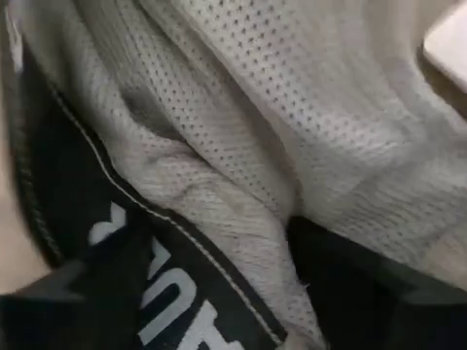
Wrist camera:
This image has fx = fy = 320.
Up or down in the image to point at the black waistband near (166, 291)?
In the picture, down.
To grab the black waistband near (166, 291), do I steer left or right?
I'd say left.
